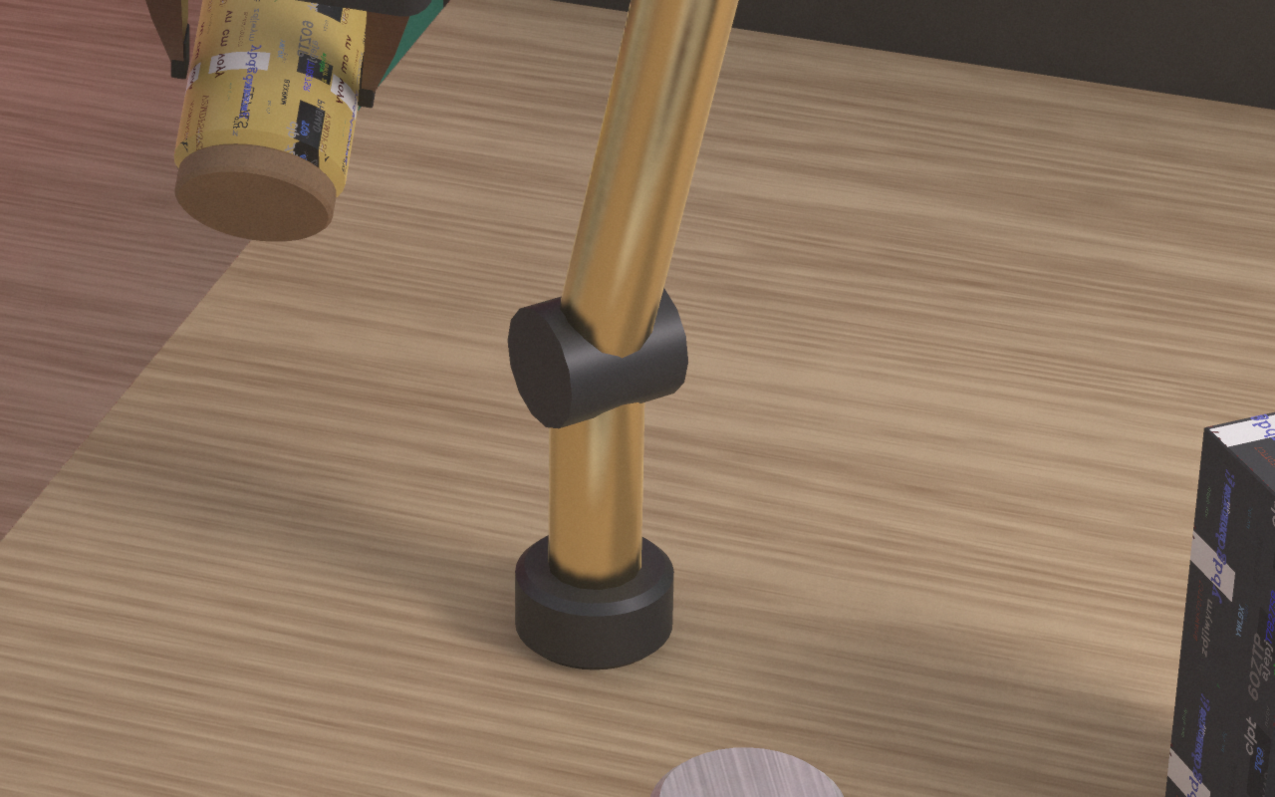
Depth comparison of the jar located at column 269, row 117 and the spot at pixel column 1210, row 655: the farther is the jar located at column 269, row 117.
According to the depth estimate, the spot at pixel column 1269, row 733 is 1.57 metres from the camera.
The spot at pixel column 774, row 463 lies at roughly 1.90 metres from the camera.
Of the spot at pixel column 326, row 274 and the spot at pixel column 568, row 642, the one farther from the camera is the spot at pixel column 326, row 274.
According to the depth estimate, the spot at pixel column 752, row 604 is 1.80 metres from the camera.
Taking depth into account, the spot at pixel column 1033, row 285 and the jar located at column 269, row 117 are 0.42 metres apart.
